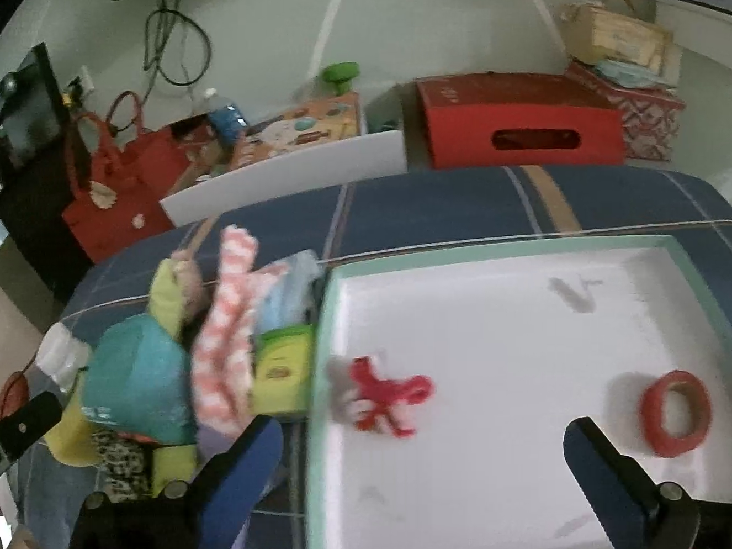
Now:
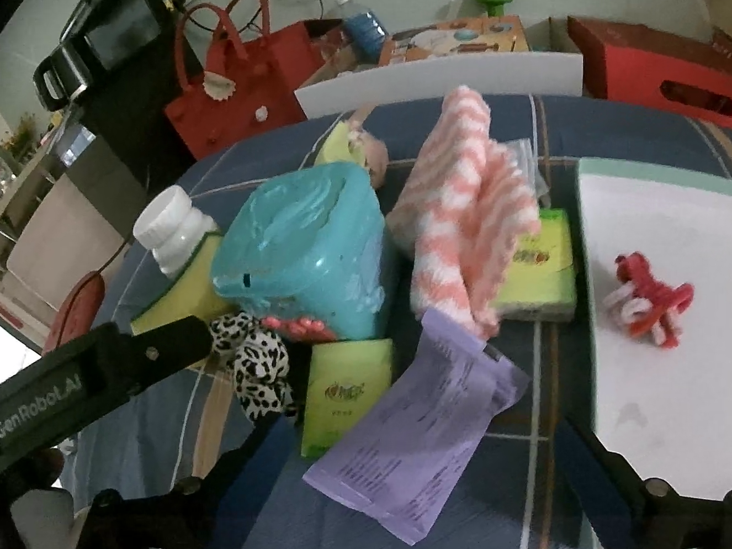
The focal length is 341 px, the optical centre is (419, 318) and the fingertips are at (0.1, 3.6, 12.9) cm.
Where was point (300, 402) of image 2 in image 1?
[150, 490]
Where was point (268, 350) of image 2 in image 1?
[122, 455]
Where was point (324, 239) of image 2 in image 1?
[130, 384]
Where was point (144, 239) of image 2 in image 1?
[44, 368]
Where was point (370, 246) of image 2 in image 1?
[167, 379]
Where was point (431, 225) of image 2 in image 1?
[196, 364]
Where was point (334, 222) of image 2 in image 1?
[135, 371]
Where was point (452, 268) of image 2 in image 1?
[213, 394]
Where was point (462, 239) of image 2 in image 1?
[218, 372]
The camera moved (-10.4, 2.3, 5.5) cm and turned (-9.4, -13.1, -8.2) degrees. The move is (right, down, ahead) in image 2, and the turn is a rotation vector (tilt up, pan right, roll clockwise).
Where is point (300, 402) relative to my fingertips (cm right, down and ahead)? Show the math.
Same point in image 1: (150, 490)
Lens distortion: too large to triangulate
Depth ≈ 18.5 cm
Right of the camera ≈ -7.0 cm
Down from the camera ≈ 4.9 cm
Offset = (right, down, depth) − fingertips = (-7.0, 4.9, 18.5) − (0.1, 3.6, 12.9) = (-7.1, 1.3, 5.6) cm
Between the fingers? no
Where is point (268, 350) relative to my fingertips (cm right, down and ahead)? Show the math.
Same point in image 1: (122, 455)
Lens distortion: too large to triangulate
Depth ≈ 16.0 cm
Right of the camera ≈ -7.7 cm
Down from the camera ≈ 1.6 cm
Offset = (right, down, depth) − fingertips = (-7.7, 1.6, 16.0) − (0.1, 3.6, 12.9) = (-7.8, -2.0, 3.1) cm
Between the fingers? no
